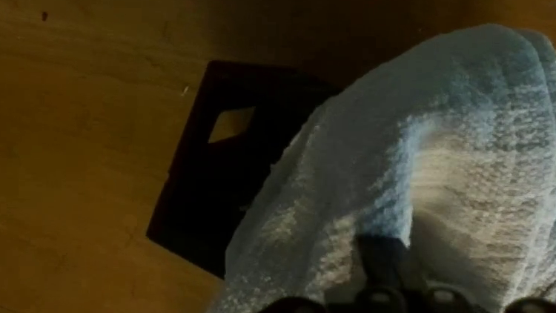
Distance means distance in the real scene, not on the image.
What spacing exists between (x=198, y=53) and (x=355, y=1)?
104 millimetres

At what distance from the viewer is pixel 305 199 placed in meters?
0.18

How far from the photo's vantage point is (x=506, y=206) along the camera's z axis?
6.78 inches

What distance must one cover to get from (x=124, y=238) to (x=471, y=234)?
27.9 cm

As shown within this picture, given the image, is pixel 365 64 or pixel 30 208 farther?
pixel 30 208

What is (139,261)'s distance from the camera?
1.282ft

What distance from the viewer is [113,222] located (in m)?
0.39

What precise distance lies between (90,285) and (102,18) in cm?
19.4

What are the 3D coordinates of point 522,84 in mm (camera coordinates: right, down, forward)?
(76, -22, 171)

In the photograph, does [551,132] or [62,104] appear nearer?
[551,132]

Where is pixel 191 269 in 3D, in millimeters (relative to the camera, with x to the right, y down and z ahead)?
(-61, 80, 380)

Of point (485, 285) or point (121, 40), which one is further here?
point (121, 40)

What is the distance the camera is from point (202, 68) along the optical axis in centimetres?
35.5

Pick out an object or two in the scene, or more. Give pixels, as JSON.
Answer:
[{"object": "box", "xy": [216, 196]}]

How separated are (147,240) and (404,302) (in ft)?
0.95

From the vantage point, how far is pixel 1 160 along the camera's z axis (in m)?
0.41

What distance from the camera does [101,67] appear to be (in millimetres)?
375

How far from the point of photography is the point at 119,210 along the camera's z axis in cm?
38.9
